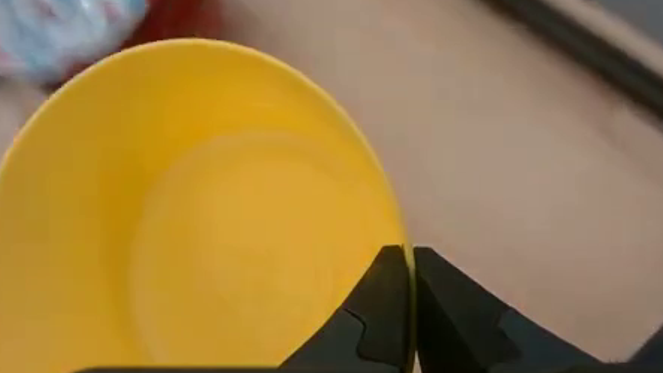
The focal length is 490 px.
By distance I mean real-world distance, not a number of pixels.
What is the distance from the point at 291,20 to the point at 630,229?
205mm

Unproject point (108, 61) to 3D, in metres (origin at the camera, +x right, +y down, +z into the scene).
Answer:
(-0.056, -0.032, 0.125)

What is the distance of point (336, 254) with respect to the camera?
13.5 cm

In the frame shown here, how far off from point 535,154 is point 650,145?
180 mm

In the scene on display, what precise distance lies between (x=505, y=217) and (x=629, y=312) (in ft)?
0.20

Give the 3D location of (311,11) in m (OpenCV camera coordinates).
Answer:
(-0.011, -0.100, 0.276)

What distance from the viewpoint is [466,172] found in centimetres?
22.6

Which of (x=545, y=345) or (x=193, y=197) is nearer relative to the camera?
(x=545, y=345)

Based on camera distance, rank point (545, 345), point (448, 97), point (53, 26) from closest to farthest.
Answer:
point (545, 345) → point (448, 97) → point (53, 26)

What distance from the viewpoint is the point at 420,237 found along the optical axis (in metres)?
0.23

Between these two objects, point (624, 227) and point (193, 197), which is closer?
point (193, 197)

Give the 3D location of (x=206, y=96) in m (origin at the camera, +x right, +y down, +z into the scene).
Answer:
(-0.035, -0.025, 0.137)

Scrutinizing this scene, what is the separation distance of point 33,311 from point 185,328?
1.58 inches

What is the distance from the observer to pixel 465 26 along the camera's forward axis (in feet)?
1.31

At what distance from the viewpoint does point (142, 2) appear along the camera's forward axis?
0.21 meters

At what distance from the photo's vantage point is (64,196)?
14.1cm

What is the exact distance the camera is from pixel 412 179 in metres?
0.23

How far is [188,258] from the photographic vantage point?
0.15 m

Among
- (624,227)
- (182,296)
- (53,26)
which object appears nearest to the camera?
(182,296)

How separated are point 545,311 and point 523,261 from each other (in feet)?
0.07

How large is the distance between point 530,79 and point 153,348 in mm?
335

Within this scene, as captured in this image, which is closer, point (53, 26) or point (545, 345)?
point (545, 345)

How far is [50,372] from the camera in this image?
5.29 inches
